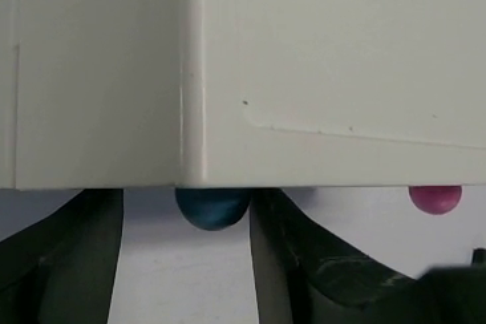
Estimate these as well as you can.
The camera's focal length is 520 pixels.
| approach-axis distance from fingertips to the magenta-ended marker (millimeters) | 24 |
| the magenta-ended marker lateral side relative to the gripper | right |
